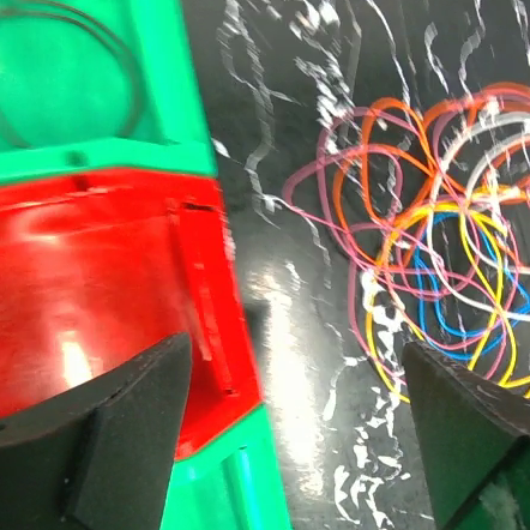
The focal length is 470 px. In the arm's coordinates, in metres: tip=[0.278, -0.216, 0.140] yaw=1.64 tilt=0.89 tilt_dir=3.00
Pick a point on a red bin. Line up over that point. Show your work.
Red bin: pixel (54, 284)
Going straight down, the gripper lands at: (245, 320)
Error right in the picture ~ -0.103 m
Error up in the picture ~ 0.020 m
Picture right, in the arm's axes = (cos(yaw), sin(yaw)) = (cos(1.64), sin(1.64)) = (-0.069, 0.998)
Picture up, in the arm's axes = (-sin(yaw), cos(yaw)) = (-0.998, -0.069)
Move = error right * picture right + error up * picture up = -0.103 * (-0.069, 0.998) + 0.020 * (-0.998, -0.069) = (-0.013, -0.104) m
New position = tip + move = (0.278, -0.216) + (-0.013, -0.104) = (0.265, -0.320) m
Distance to move = sqrt((-0.013)**2 + (-0.104)**2) = 0.105 m
Lined up already (within 0.02 m)? 0.105 >= 0.02, so no
